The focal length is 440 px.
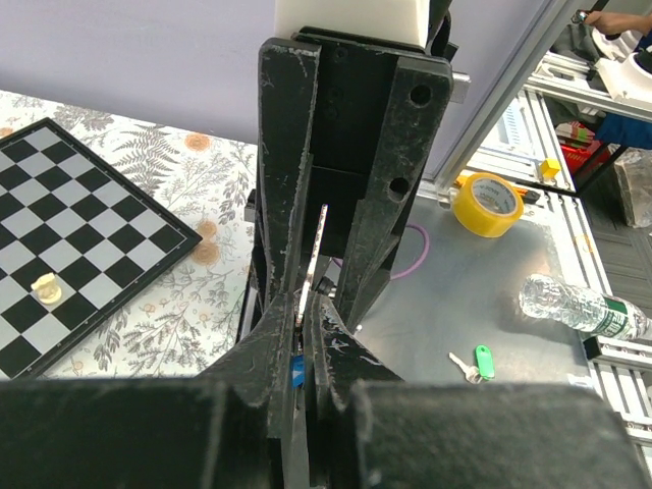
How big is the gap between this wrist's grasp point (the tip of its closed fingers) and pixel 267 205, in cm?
4.0

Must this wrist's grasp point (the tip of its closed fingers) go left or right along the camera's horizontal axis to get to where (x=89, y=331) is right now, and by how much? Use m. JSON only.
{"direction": "left", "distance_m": 0.263}

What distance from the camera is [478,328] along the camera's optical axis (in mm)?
638

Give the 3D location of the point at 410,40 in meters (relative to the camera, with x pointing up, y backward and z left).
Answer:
(0.075, -0.162, -0.031)

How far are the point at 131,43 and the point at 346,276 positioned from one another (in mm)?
631

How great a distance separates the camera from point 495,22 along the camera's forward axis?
0.573 metres

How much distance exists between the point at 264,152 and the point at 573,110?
4.034 ft

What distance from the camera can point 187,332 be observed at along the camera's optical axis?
0.532 m

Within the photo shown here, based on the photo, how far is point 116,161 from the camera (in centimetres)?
65.0

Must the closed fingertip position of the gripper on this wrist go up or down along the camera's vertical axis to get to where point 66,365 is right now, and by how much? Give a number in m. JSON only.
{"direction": "down", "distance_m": 0.115}

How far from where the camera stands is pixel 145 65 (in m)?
0.657

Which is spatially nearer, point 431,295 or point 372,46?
point 372,46

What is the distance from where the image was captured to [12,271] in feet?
1.639

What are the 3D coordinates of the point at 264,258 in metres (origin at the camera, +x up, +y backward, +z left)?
(-0.007, -0.211, 0.030)

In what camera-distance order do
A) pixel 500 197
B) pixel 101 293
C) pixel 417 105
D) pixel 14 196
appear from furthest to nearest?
pixel 500 197
pixel 14 196
pixel 101 293
pixel 417 105

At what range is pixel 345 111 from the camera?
0.561 feet

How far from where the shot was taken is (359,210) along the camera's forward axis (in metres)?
0.166

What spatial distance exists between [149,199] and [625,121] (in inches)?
47.77

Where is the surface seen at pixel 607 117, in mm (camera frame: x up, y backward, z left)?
(340, -1191, -754)

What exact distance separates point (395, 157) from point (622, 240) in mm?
2377

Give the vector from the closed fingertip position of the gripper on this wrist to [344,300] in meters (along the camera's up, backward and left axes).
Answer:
(0.000, -0.014, -0.014)

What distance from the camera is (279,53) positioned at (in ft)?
0.492

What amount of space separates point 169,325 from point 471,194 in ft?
1.660

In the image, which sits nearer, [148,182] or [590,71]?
[148,182]

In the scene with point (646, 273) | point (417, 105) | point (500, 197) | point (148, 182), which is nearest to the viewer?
point (417, 105)

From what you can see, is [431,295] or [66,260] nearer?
[66,260]

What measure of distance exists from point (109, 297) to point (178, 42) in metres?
0.376
